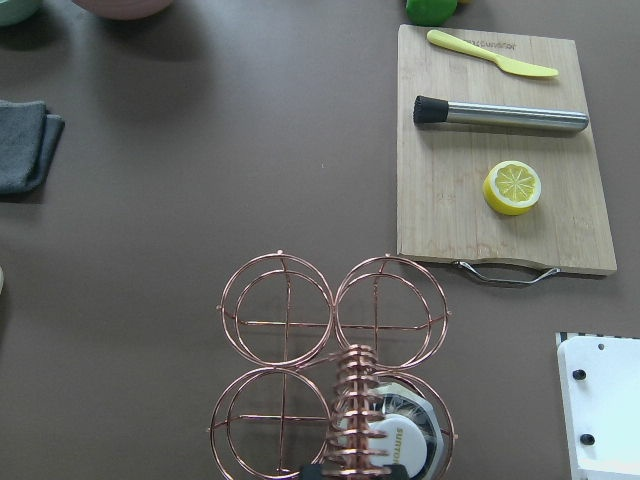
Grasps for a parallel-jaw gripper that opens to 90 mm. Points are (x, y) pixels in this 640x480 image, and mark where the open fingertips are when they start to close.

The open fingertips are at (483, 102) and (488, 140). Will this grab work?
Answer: Yes

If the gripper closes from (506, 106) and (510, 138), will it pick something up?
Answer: Yes

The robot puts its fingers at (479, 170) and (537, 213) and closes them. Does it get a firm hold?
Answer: Yes

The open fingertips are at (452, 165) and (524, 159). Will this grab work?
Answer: No

